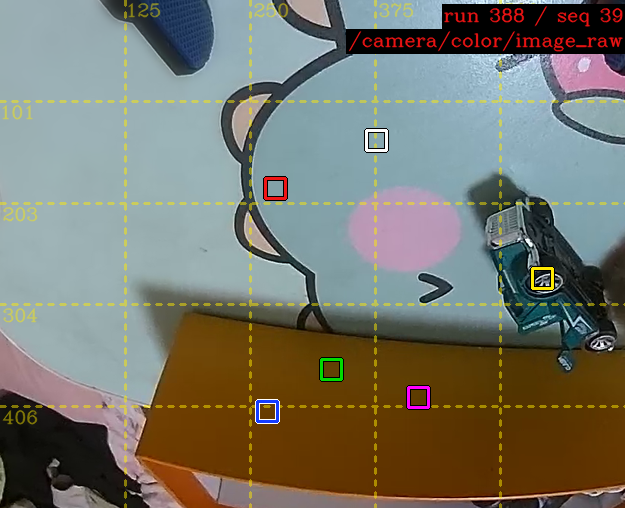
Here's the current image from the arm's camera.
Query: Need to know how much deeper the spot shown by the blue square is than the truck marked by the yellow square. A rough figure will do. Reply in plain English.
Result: Depth-wise, the spot shown by the blue square exceeds the truck marked by the yellow square by 4 centimeters.
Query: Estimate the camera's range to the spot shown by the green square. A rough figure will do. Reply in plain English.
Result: From where the picture was taken, the spot shown by the green square is about 17 centimeters away.
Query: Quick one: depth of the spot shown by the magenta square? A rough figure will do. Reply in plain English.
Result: The spot shown by the magenta square sits 16 centimeters from the camera.
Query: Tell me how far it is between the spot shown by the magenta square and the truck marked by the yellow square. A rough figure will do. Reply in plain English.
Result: The vector from the spot shown by the magenta square to the truck marked by the yellow square has a length of 7 centimeters.
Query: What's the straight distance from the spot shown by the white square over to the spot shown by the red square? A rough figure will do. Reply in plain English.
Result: Measured point to point, the spot shown by the white square and the spot shown by the red square are 4 centimeters apart.
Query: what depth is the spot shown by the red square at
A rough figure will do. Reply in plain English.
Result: From where the picture was taken, the spot shown by the red square is about 15 centimeters away.
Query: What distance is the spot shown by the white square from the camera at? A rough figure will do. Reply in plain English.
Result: From the viewpoint of this photo, the spot shown by the white square is 13 centimeters away.
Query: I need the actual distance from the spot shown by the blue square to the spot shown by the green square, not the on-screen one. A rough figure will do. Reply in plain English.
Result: From the spot shown by the blue square to the spot shown by the green square it is 3 centimeters.
